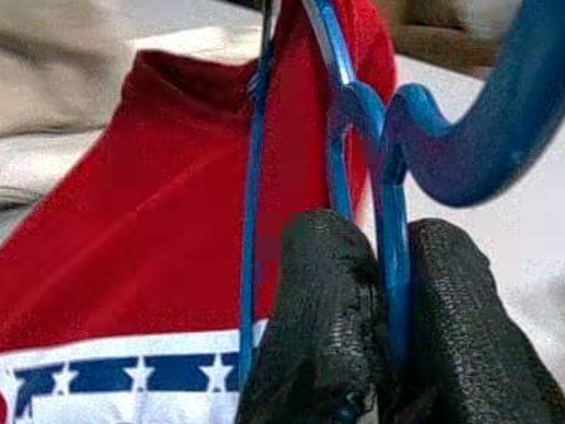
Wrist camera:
Measured from the camera, point (206, 127) is 0.235 m away.
From the lens, point (538, 382) is about 0.063 m away.
Looking at point (424, 241) and point (24, 357), the one further back is point (24, 357).
